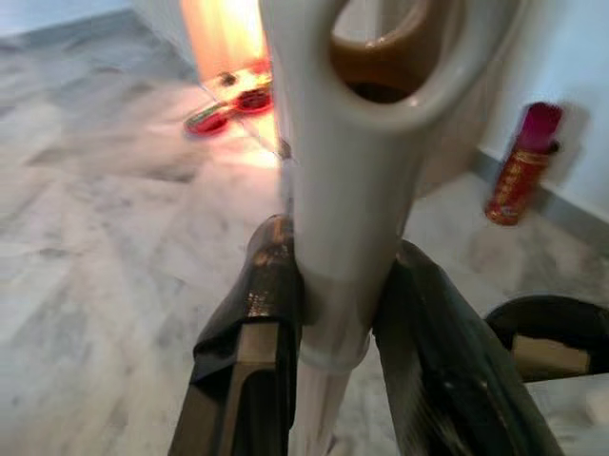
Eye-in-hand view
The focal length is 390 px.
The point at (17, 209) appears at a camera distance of 118.1 cm.
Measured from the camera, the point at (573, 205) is 97.1 cm away.
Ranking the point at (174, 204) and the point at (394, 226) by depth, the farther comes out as the point at (174, 204).
